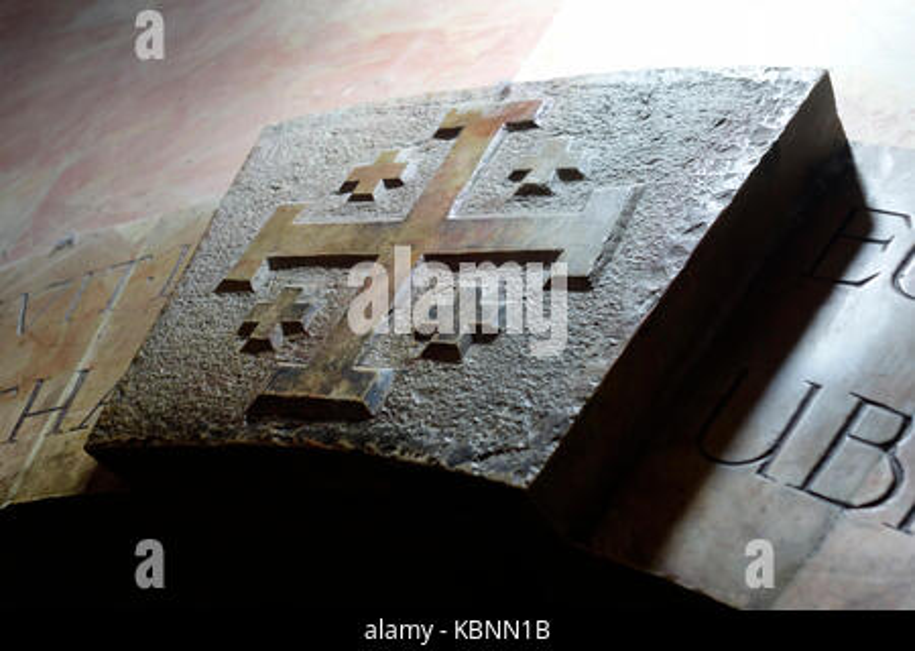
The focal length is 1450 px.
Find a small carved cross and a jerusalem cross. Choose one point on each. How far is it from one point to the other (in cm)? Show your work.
Small carved cross: at (275, 322), depth ≈ 80.6 cm
Jerusalem cross: at (430, 243), depth ≈ 79.9 cm
Gap across the image ≈ 9.6 cm
Depth gap = 80.6 - 79.9 = 0.7 cm
Total distance = sqrt(gap across the image^2 + depth gap^2) = sqrt(9.6^2 + 0.7^2) = 9.6 cm
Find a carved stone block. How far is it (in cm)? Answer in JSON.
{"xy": [460, 210], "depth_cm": 81.0}
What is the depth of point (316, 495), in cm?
75.9
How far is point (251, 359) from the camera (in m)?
0.796
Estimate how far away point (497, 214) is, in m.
0.792
